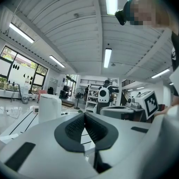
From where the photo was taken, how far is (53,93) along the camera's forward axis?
12.081 ft

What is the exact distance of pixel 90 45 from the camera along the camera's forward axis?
1621 millimetres

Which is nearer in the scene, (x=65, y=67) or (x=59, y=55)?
(x=59, y=55)

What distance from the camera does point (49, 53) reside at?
201.8 cm

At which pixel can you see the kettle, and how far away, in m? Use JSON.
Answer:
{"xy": [50, 107], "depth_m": 0.269}

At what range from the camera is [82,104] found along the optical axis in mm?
4362

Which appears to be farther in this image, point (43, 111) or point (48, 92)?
point (48, 92)

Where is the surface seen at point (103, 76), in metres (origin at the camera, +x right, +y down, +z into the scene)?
(1.040, -0.949, 3.848)

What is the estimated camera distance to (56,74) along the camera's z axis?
13.791 ft

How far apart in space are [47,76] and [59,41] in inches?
119.85

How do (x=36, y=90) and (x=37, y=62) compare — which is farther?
(x=36, y=90)

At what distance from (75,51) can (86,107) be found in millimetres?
3235

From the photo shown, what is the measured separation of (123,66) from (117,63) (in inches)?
18.40

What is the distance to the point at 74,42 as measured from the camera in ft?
5.019

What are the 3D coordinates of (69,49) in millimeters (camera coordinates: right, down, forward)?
(-848, -1778, 1902)

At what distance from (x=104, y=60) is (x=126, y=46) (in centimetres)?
128.0

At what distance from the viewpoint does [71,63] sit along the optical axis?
302.6 cm

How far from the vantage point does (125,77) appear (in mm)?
3502
